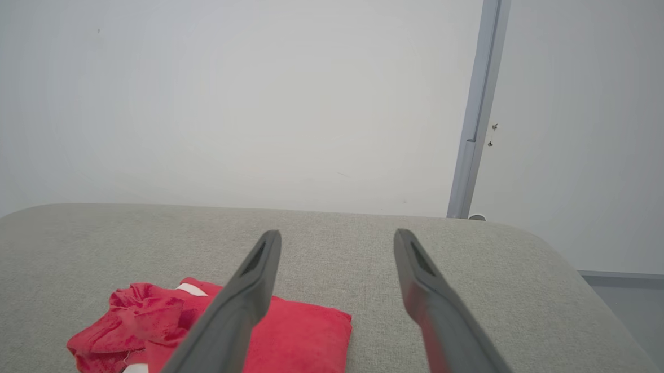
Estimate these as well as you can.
Prompt: What distance separates the surface at (523,62) from the camera?
Response: Its depth is about 22.5 in.

Prompt: For the surface at (197,178) and the surface at (379,362), whose distance to the camera is larger?
Response: The surface at (197,178) sits farther back.

Prompt: Looking at this photo, what's the depth of the surface at (561,300)?
Response: The surface at (561,300) sits about 12.1 in away.

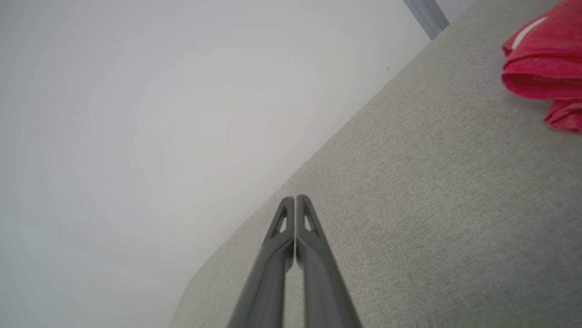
Prompt: What distance separates the surface at (329,75) from the camera?
Response: Its depth is about 19.4 in.

Prompt: For the surface at (457,168) and the surface at (312,179), whose distance to the camera is larger?
Response: The surface at (312,179) sits farther back.

Prompt: Looking at this photo, what's the depth of the surface at (503,221)?
Response: The surface at (503,221) sits about 5.6 in away.

